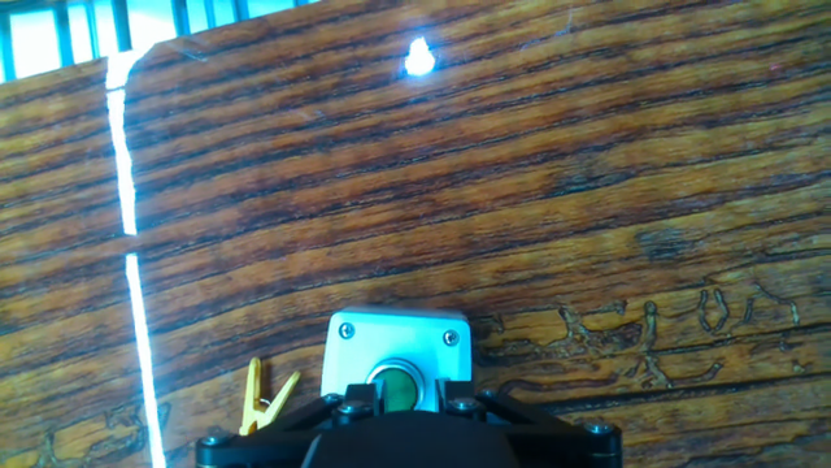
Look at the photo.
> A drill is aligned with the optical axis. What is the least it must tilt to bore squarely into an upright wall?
85 degrees.
